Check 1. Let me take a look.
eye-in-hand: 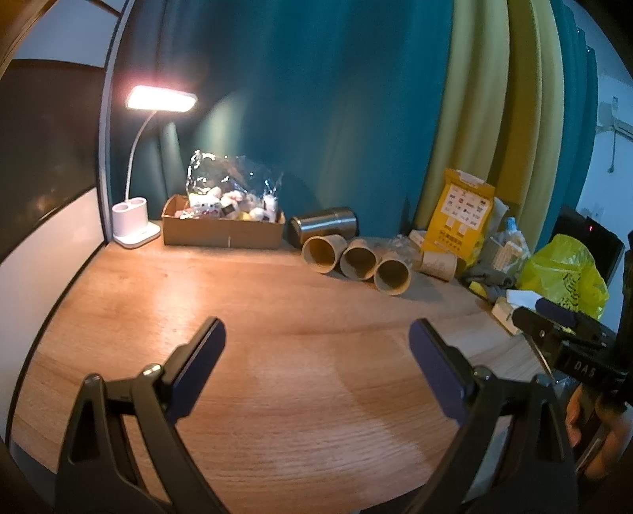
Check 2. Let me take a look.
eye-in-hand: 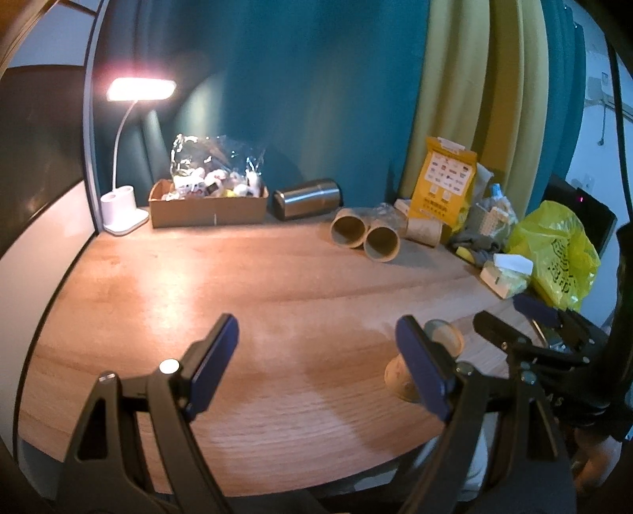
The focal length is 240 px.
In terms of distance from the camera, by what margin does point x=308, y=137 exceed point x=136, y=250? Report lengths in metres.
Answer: 0.190 m
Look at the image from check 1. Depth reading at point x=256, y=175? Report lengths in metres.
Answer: 0.520 m
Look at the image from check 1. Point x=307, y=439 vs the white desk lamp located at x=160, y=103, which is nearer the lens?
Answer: Point x=307, y=439
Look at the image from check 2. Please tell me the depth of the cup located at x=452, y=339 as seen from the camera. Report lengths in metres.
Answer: 0.220 m
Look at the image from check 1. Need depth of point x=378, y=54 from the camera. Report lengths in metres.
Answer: 0.425 m
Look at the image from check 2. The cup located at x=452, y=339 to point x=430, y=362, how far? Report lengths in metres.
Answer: 0.182 m
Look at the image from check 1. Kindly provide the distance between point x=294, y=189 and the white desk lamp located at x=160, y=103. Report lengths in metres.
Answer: 0.381 m
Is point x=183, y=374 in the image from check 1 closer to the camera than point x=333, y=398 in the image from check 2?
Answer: Yes
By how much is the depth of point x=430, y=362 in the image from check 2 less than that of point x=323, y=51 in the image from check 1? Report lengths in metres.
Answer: 0.325 m
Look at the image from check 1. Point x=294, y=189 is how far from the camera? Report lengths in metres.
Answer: 0.590 m
